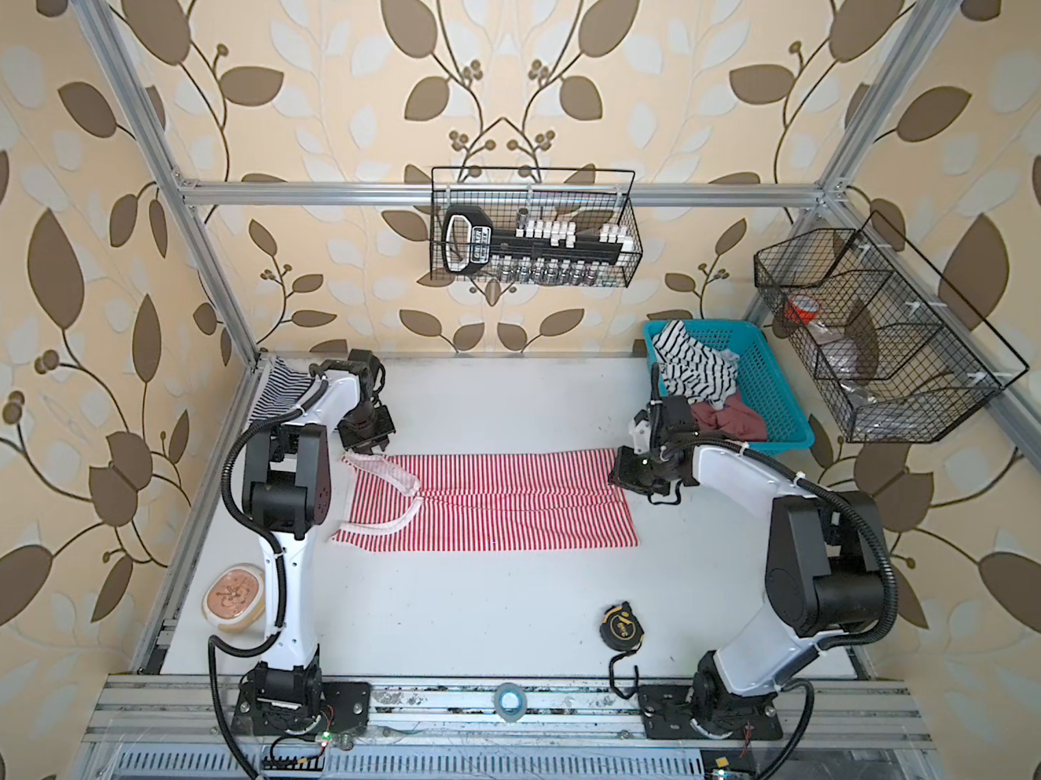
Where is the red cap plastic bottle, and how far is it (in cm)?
(834, 344), 71.5 cm
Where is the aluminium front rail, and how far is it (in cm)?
(122, 710), 76.8 cm
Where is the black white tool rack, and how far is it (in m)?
(531, 250), 0.857 m
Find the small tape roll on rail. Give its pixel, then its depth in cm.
(511, 701), 76.5 cm
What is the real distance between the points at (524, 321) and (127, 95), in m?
0.835
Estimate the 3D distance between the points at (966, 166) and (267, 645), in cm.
113.5
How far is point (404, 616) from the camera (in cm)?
85.3
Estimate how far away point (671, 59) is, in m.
0.784
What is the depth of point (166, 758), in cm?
72.0
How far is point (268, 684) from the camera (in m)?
0.655
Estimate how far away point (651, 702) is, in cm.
75.8
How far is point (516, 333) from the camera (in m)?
1.214
